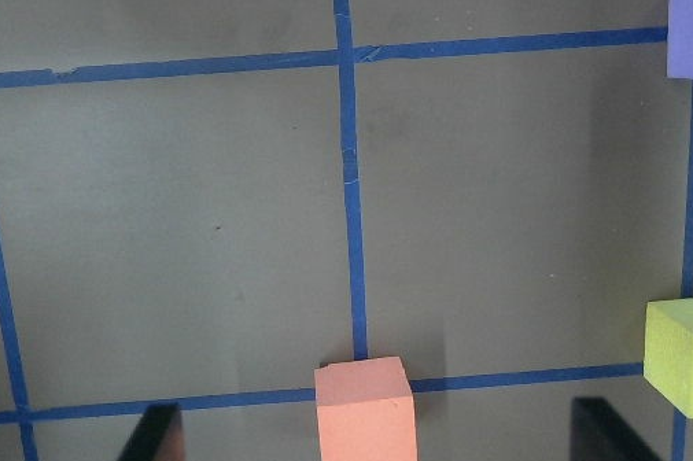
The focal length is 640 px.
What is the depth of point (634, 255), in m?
0.450
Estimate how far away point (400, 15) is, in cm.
41.2
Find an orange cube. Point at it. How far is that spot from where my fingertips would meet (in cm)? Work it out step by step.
Where the fingertips would meet: pixel (372, 415), depth ~ 16.0 cm
Orange cube: pixel (364, 397), depth ~ 40.7 cm
Ahead = object depth - fingertip depth = 40.7 - 16.0 = 24.7 cm
Right of the fingertips ~ 1.3 cm
Down from the fingertips ~ 7.7 cm
Total distance = sqrt(ahead**2 + right**2 + down**2) = sqrt(24.7**2 + 1.3**2 + 7.7**2) = 25.9 cm
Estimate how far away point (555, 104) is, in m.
0.426
